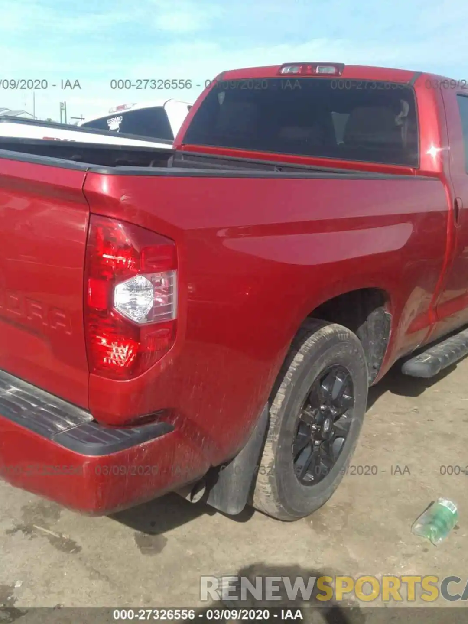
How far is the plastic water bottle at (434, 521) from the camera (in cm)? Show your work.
Edges: (451, 500), (422, 537)
Actual span ≈ 21.9 cm
Span in the image = √((451 − 422)² + (537 − 500)²) = 47 px
Focal length ≈ 620 px
Distance = focal length × actual span ÷ span in the image = 620 × 21.9 ÷ 47 = 288.9 cm
